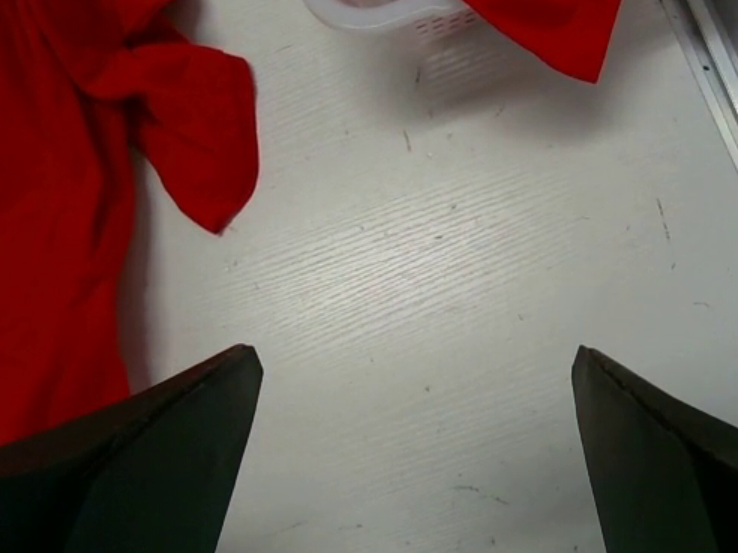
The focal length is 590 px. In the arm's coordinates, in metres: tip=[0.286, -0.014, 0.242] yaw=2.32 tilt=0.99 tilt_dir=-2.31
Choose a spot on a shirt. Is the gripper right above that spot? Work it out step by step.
Shirt: pixel (65, 152)
Going straight down, the gripper lands at: (473, 355)
Gap right in the image ≈ -0.277 m
Gap up in the image ≈ 0.135 m
Image right, in the arm's axes = (cos(yaw), sin(yaw)) = (cos(2.32), sin(2.32)) = (-0.681, 0.732)
Image up, in the arm's axes = (-sin(yaw), cos(yaw)) = (-0.732, -0.681)
Move = gap right × image right + gap up × image up = -0.277 × (-0.681, 0.732) + 0.135 × (-0.732, -0.681) = (0.090, -0.295) m
New position = tip + move = (0.286, -0.014) + (0.090, -0.295) = (0.376, -0.309) m
Distance to move = √(0.090² + (-0.295)²) = 0.308 m
Lined up (within 0.02 m)? 0.308 ≥ 0.02, so no
